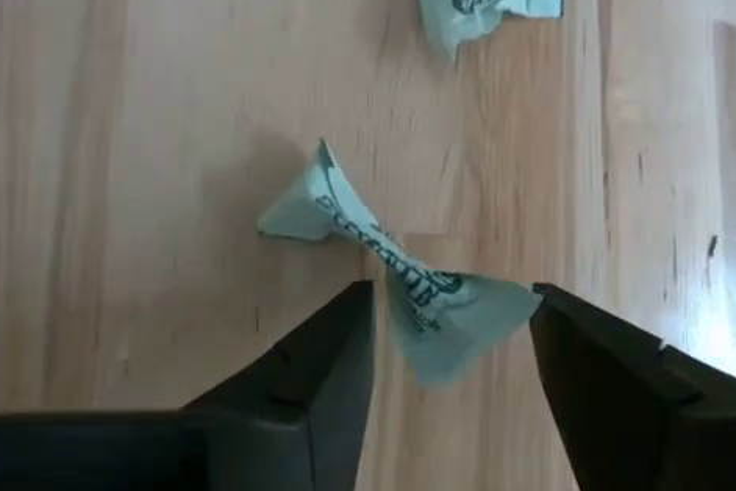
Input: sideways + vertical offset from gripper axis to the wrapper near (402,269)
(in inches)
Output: 0.5 in to the left, 0.3 in up
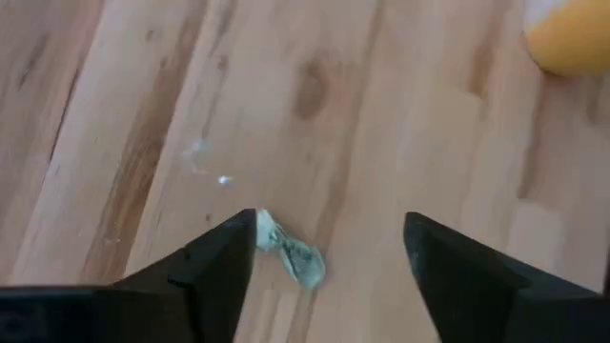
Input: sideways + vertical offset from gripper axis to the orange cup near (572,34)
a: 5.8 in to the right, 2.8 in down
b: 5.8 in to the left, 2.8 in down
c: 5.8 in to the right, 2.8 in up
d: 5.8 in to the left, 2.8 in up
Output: c
